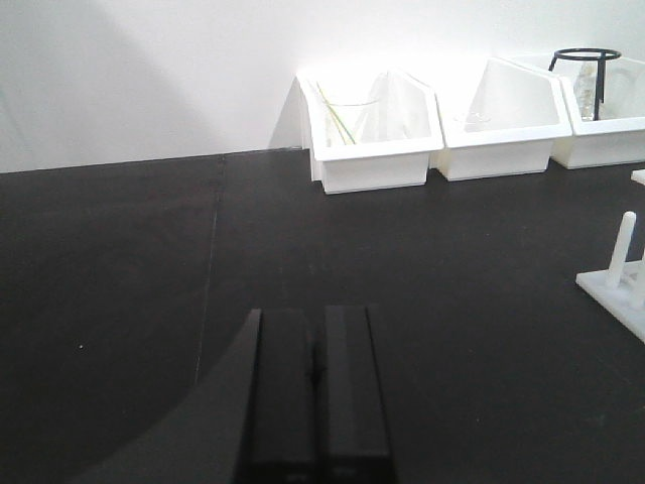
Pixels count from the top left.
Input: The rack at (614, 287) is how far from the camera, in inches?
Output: 16 inches
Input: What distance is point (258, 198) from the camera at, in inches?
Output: 25 inches
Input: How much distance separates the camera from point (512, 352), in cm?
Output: 36 centimetres
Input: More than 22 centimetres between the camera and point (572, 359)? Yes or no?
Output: Yes
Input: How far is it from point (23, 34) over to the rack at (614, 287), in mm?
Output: 779 millimetres
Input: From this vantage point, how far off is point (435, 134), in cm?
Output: 60 centimetres
